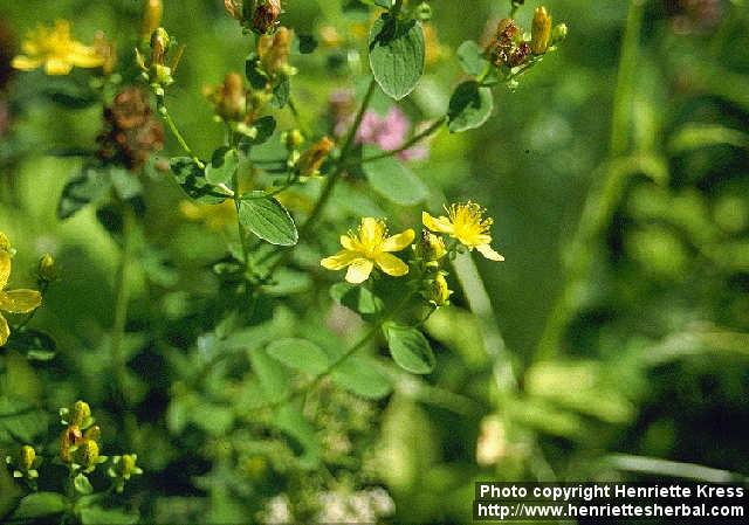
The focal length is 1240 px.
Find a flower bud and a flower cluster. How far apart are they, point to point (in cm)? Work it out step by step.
Flower bud: at (275, 50), depth ~ 27.7 cm
Flower cluster: at (424, 251), depth ~ 29.1 cm
Offset across the image ~ 5.6 cm
Depth offset = 29.1 - 27.7 = 1.4 cm
Distance = sqrt(offset across the image**2 + depth offset**2) = sqrt(5.6**2 + 1.4**2) = 5.8 cm
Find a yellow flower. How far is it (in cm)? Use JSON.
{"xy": [370, 251], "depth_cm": 30.4}
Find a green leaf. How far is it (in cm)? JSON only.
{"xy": [397, 55], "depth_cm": 29.0}
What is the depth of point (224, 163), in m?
0.286
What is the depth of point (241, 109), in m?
0.273
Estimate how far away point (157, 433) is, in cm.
39.5
